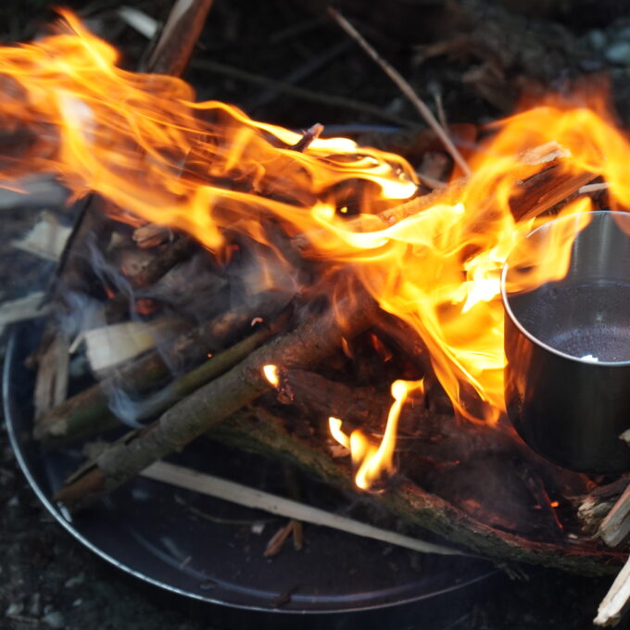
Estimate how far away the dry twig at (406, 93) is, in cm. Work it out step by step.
Edge pixels: (331, 6), (470, 171)
Real size ≈ 10.0 cm
Apparent size = √((470 − 331)² + (171 − 6)²) = 216 px
Focal length ≈ 2760 px
Distance = focal length × real size ÷ apparent size = 2760 × 10.0 ÷ 216 = 127.8 cm
